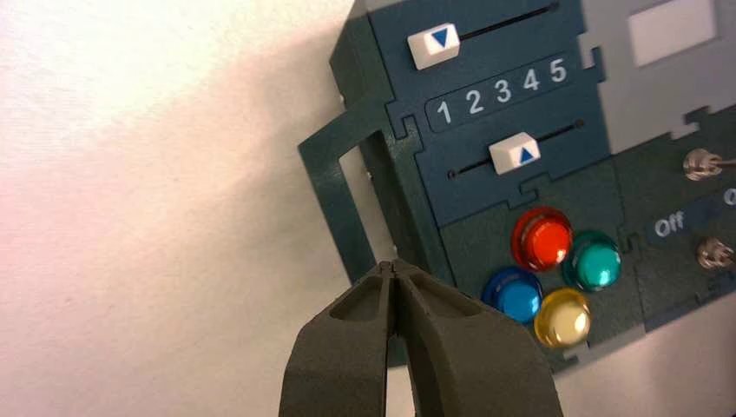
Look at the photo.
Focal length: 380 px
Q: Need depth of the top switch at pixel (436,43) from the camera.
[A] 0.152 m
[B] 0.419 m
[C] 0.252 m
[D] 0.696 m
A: A
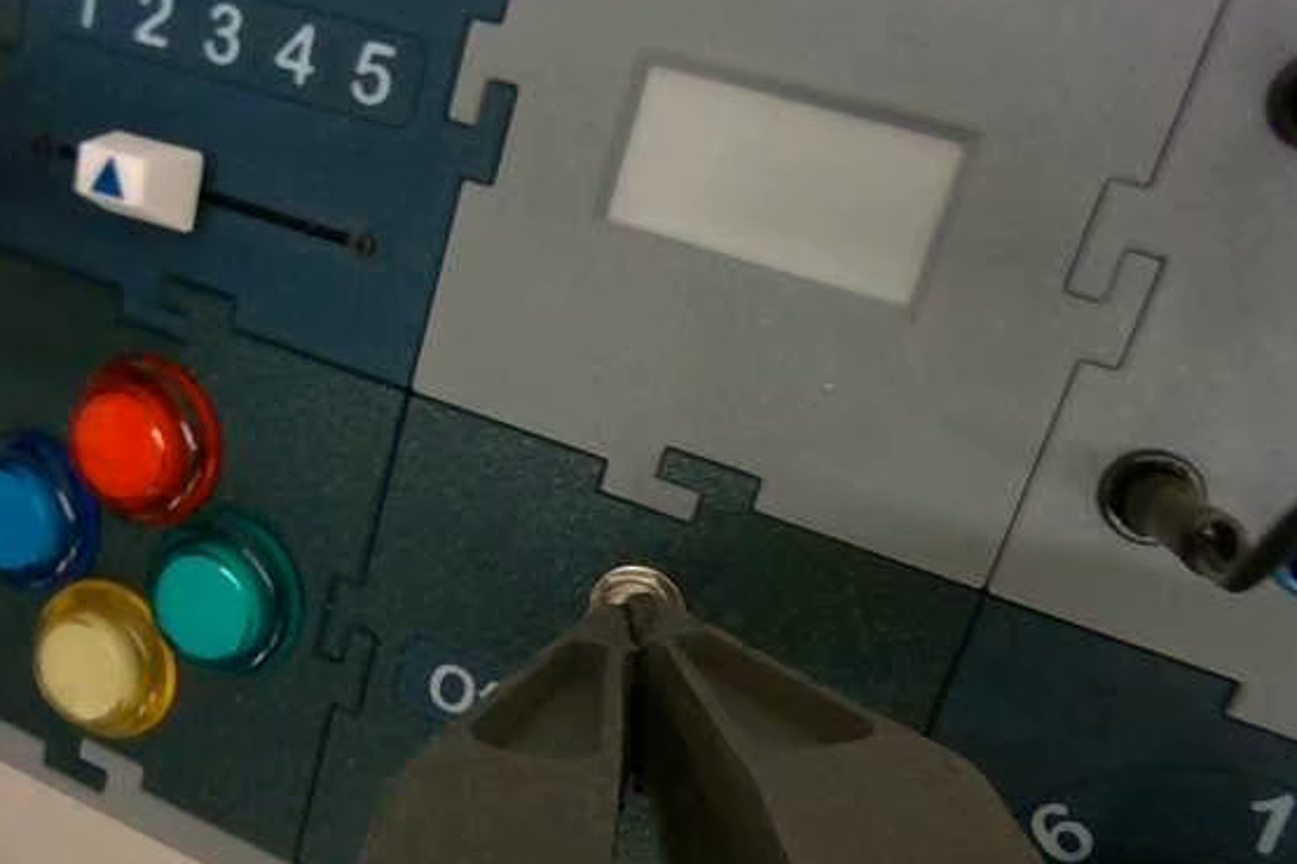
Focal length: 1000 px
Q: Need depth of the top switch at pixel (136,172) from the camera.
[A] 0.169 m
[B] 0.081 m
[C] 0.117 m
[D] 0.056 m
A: A
